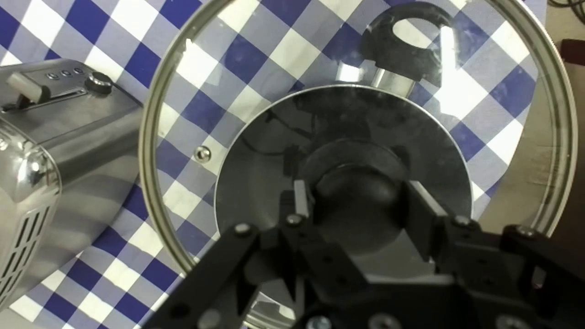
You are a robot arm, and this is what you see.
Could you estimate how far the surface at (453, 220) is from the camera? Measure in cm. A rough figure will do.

~13cm

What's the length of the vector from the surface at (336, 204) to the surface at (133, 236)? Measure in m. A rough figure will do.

~0.41m

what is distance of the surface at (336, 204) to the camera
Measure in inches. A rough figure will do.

~6in

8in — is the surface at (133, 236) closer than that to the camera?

no

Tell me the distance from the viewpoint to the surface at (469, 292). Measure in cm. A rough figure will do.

~8cm

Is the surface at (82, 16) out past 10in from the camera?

yes

